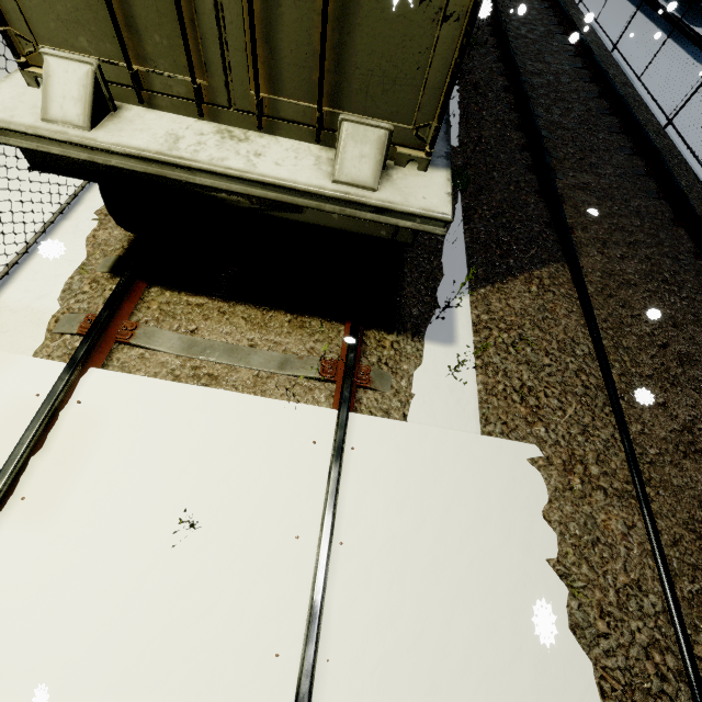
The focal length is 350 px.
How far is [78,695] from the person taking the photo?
1.85 meters

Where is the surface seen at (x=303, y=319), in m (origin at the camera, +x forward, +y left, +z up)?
(3.44, 0.47, 0.31)

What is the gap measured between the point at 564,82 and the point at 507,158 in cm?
394

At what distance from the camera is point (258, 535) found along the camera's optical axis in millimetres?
2338

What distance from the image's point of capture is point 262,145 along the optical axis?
2186 millimetres

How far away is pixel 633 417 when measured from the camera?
10.4ft

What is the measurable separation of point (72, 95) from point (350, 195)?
1654 mm

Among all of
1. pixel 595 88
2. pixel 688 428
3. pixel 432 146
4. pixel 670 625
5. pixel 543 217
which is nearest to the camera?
pixel 432 146

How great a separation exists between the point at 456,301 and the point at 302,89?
2.56m

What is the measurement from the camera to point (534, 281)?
13.1ft

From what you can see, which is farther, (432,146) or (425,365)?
(425,365)

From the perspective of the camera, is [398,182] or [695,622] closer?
[398,182]

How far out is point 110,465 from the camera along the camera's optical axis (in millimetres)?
2443

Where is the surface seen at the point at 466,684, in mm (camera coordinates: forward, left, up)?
(2084, -687, -1983)

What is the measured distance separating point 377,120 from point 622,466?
323 cm

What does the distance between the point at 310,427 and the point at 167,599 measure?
1.36 m

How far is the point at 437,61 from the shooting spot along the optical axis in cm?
183

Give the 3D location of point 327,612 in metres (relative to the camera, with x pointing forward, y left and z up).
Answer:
(2.18, 0.15, -1.62)

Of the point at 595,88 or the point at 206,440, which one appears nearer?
the point at 206,440

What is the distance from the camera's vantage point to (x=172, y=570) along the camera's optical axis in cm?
219

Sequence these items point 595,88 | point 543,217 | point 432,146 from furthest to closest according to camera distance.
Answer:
point 595,88 → point 543,217 → point 432,146

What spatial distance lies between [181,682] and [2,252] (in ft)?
13.1

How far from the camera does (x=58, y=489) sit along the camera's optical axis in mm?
2324
